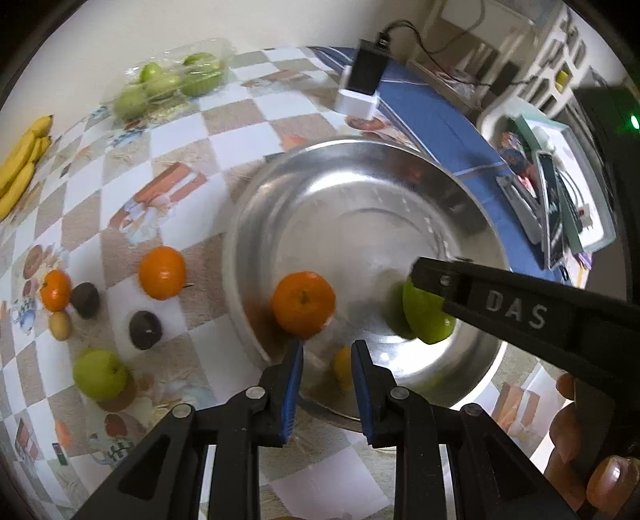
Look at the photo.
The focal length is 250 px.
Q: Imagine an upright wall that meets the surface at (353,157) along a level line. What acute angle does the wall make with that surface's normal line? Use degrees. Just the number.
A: 56
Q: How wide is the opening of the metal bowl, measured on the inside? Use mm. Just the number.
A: 215
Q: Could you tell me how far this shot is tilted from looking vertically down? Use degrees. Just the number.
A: 24
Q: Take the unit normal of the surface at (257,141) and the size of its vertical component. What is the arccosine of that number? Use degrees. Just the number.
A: 0
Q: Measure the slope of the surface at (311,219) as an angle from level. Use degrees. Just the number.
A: 4
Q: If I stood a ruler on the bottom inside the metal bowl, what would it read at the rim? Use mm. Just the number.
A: 32
